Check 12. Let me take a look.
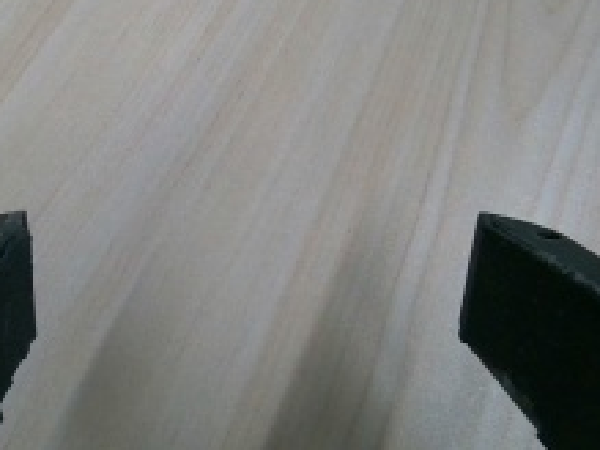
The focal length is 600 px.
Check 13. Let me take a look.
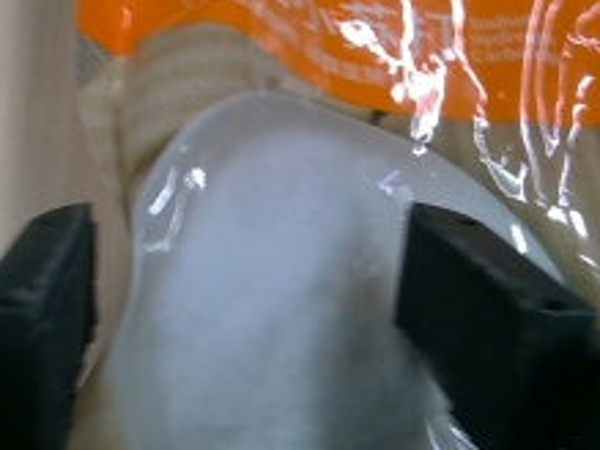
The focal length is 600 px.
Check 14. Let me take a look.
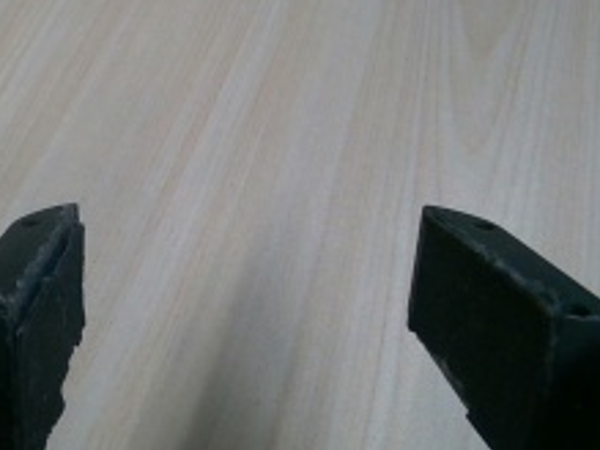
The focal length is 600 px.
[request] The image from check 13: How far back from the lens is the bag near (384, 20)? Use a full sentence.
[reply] Looking through the camera, the bag near (384, 20) is about 0.140 meters away.
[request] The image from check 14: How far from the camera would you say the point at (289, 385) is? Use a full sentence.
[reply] The distance from the camera to the point at (289, 385) is 0.147 meters.
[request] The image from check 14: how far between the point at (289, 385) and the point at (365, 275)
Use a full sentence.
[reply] Measured in 3D, the distance from the point at (289, 385) to the point at (365, 275) is 0.037 meters.
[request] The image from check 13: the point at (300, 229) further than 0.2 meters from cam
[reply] No
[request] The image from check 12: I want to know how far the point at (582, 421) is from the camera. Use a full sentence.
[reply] The picture puts the point at (582, 421) at a depth of 0.082 meters.
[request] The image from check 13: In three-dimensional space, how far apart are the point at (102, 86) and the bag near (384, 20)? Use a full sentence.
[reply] The Euclidean distance from the point at (102, 86) to the bag near (384, 20) measures 0.075 meters.
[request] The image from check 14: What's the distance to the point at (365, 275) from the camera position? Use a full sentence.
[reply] Relative to the camera, the point at (365, 275) sits at a depth of 0.166 meters.
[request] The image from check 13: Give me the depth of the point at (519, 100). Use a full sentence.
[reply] The scene depth at the point at (519, 100) is 0.144 meters.
